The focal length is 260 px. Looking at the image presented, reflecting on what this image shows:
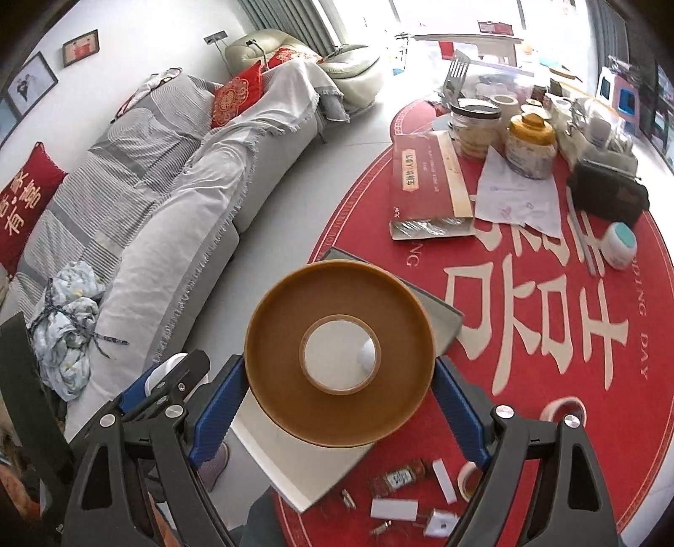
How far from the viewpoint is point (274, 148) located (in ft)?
3.392

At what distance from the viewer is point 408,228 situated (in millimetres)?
355

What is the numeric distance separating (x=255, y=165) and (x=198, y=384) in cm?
102.8

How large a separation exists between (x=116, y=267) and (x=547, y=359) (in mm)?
1295

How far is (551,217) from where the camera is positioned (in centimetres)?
29.5

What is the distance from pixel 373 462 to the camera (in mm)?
241

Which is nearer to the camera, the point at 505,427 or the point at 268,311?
the point at 505,427

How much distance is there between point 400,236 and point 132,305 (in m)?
0.822

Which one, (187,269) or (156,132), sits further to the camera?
(156,132)

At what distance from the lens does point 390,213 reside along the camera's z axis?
1.353ft

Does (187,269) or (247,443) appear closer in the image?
(247,443)

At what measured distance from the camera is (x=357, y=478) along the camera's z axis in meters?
0.236

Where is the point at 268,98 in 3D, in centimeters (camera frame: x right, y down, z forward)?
(-35.6, -93.7, 99.8)

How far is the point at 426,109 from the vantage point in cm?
72.1

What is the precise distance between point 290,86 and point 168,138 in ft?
2.359

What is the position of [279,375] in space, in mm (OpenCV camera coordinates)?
(-27, 40, 112)

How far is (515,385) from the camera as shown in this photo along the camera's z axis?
0.226 metres

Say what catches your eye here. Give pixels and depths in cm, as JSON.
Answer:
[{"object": "brown tape roll", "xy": [339, 358], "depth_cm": 31.7}]
